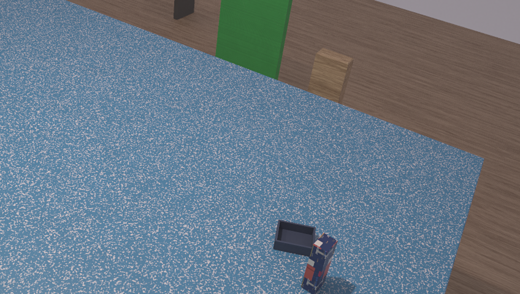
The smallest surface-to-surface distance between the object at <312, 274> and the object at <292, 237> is 0.043m.
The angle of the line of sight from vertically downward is 55 degrees.
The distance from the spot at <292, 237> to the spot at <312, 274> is 0.130m.
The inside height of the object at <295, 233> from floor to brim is 0.019m.
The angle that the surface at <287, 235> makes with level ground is 0 degrees.
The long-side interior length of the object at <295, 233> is 0.066m.
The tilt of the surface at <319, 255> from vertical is 0 degrees.
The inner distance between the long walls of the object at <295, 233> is 0.052m.
